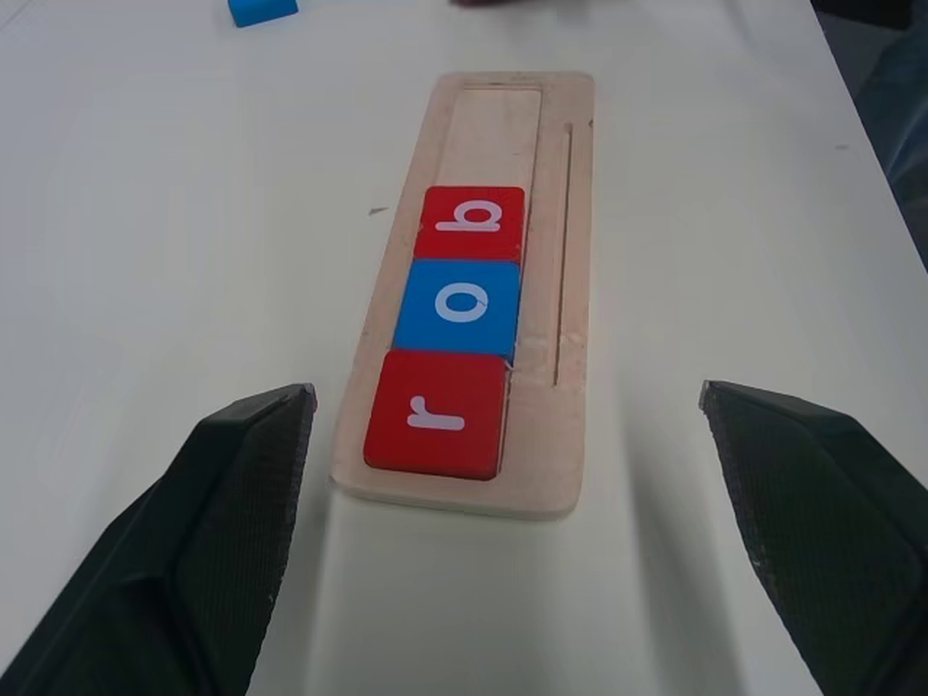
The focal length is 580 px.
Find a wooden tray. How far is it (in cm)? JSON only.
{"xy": [498, 129], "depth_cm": 20.3}
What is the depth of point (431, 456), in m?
0.126
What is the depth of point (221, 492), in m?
0.067
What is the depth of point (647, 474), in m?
0.133
